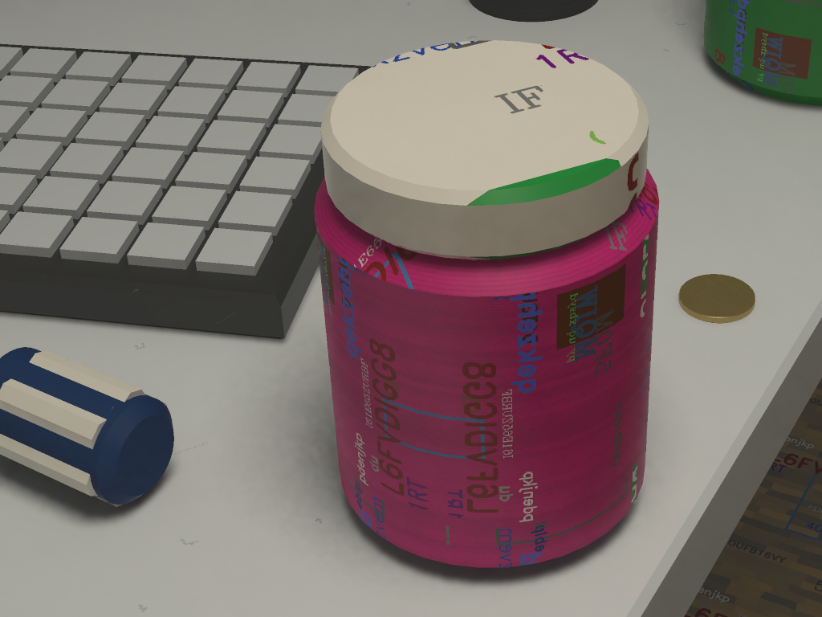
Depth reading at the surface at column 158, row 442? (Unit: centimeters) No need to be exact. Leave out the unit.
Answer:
36
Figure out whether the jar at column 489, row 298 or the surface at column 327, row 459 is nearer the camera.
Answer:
jar at column 489, row 298
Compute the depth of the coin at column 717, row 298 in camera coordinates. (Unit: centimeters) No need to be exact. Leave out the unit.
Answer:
41
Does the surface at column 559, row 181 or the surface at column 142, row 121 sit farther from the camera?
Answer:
surface at column 142, row 121
